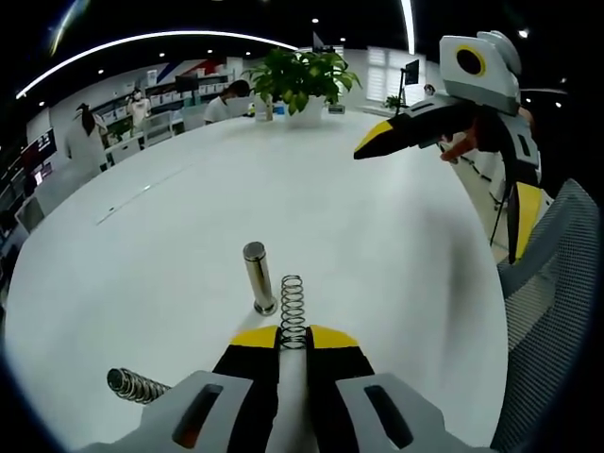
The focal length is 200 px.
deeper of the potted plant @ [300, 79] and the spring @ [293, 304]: the potted plant
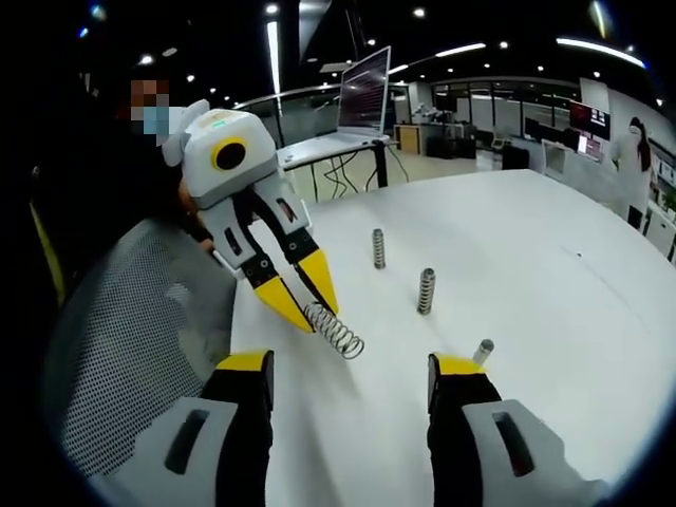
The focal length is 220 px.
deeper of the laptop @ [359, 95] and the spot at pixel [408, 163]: the spot at pixel [408, 163]
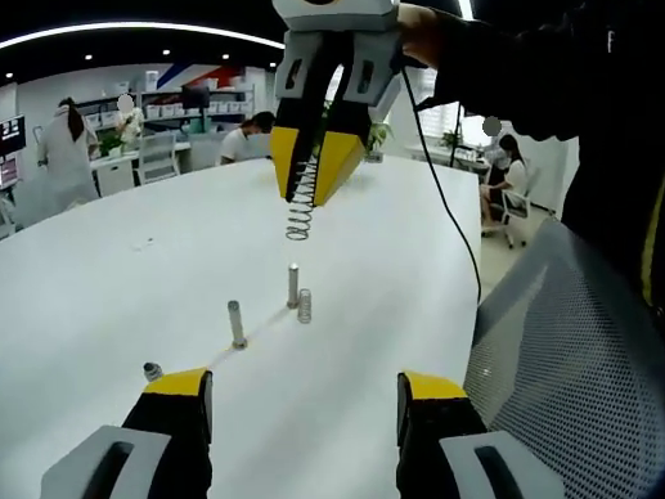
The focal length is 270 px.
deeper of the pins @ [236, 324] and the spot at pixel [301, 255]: the spot at pixel [301, 255]
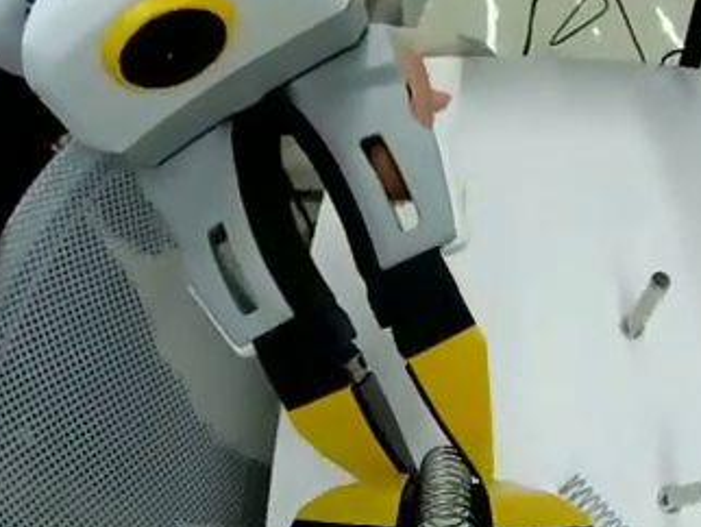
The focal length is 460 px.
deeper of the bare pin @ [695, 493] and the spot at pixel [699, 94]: the spot at pixel [699, 94]
